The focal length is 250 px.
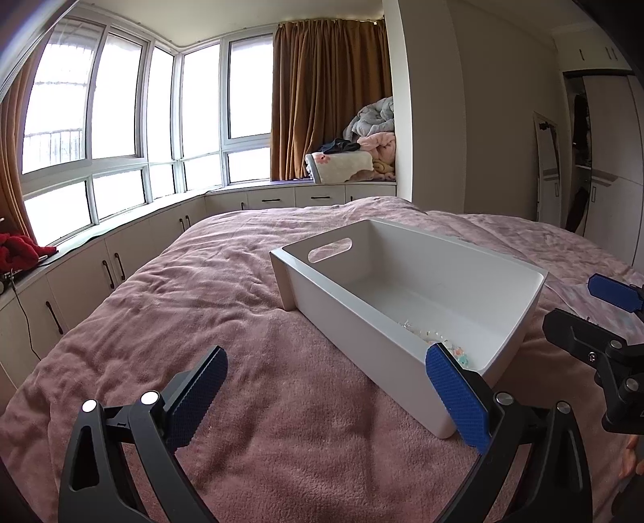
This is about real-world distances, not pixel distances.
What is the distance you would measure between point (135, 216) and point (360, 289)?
1303mm

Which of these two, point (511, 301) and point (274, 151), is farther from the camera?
point (274, 151)

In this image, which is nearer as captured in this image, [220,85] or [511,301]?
[511,301]

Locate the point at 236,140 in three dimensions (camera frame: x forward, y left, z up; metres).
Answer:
(2.004, 0.850, 1.323)

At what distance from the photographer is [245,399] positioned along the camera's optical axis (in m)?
0.22

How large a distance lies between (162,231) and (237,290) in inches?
44.40

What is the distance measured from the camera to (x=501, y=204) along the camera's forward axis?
4.749 ft

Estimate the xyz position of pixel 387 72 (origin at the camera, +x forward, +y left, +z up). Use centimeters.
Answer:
(160.9, -57.0, 186.4)

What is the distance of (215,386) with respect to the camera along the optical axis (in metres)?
0.10

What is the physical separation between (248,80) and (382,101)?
1.31 meters

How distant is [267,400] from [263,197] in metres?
1.68

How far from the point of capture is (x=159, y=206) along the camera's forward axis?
4.021 feet

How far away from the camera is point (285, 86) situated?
1.69 metres

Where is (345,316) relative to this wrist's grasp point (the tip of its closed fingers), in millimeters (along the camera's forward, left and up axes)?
(89, -19, 1)

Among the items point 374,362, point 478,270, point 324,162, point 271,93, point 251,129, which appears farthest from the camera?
point 251,129

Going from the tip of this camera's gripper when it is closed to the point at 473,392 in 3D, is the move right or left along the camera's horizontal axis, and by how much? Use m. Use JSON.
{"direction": "right", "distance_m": 0.054}

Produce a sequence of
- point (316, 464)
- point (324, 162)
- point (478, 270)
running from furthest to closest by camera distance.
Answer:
point (324, 162) > point (478, 270) > point (316, 464)

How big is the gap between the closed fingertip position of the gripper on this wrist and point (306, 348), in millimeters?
156

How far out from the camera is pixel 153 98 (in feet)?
4.77

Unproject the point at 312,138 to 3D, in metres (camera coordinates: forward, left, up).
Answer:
(1.851, 0.101, 1.169)

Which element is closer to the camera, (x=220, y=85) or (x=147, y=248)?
(x=147, y=248)

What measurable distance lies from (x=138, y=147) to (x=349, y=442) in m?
2.42

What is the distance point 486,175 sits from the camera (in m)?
1.37

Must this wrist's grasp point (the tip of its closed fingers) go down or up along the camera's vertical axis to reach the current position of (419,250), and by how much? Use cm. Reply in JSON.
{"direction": "up", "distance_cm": 7.2}

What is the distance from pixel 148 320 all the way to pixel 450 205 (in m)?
1.60

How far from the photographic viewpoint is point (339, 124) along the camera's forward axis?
6.198 feet

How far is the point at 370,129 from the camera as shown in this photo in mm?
1556
